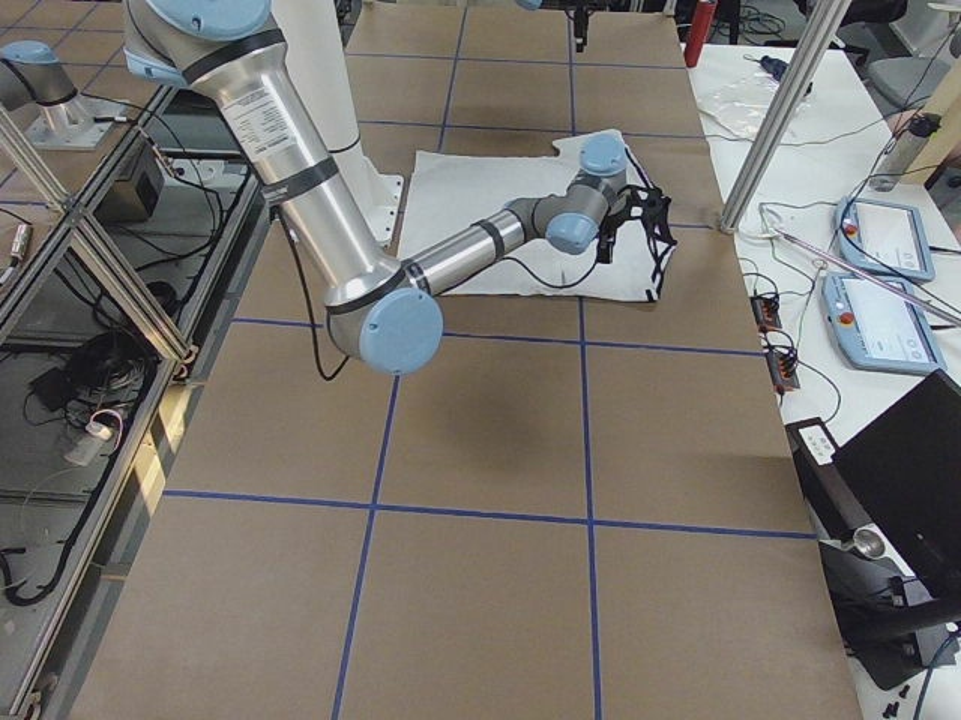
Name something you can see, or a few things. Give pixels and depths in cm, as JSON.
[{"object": "black laptop", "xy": [885, 503], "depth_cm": 93.3}, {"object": "aluminium frame post", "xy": [783, 111], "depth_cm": 115.8}, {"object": "red cylinder bottle", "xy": [701, 24], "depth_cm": 199.8}]
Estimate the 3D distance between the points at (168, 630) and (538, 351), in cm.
84.4
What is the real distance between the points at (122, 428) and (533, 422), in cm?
149.5
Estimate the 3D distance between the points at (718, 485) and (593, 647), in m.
0.381
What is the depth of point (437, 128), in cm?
170.1
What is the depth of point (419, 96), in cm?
179.1
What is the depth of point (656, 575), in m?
0.953
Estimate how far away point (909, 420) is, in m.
0.843
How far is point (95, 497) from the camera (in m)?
1.768
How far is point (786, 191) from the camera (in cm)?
169.7
